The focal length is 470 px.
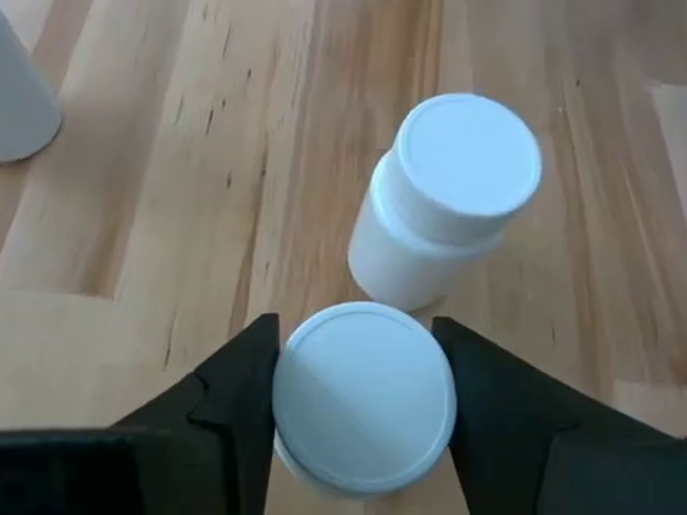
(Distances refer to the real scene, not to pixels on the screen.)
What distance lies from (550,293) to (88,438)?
174mm

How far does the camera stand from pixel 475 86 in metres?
0.214

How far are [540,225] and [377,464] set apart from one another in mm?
139

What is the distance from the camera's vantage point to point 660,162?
20.9cm

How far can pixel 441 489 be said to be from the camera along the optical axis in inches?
5.77

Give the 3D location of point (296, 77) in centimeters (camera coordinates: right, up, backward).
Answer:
(-2.1, 7.9, -20.4)

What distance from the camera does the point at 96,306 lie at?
0.155 m

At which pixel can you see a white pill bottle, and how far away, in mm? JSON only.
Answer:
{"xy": [364, 398], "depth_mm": 86}

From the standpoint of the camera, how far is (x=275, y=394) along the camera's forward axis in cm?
8.5

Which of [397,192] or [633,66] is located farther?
[633,66]

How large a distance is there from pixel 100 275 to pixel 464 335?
0.422 feet

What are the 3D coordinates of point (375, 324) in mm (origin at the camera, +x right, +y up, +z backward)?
(6, -13, -92)

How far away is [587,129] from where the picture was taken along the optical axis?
8.34 inches

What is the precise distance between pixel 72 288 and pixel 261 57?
0.415 ft

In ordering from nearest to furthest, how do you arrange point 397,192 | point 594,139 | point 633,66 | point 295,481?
point 397,192, point 295,481, point 594,139, point 633,66

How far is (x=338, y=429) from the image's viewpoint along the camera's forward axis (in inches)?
3.30

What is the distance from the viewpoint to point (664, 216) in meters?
0.198

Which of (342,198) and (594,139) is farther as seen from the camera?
(594,139)
